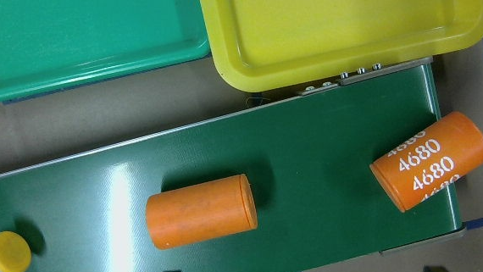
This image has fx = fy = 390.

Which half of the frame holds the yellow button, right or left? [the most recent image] Left.
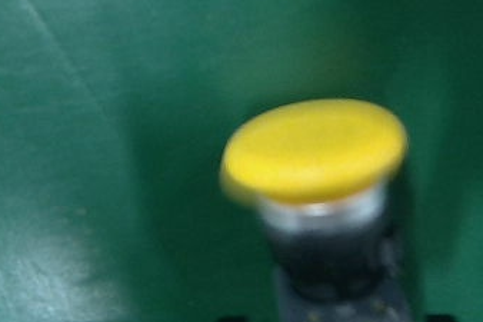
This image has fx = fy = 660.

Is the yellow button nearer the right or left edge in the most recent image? Right.
